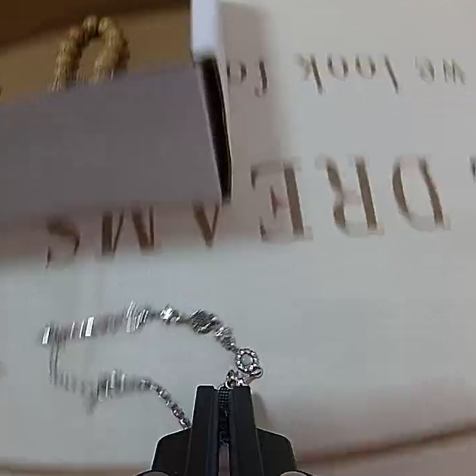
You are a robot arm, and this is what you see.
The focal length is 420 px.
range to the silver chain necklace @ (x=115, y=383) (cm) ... 13.6
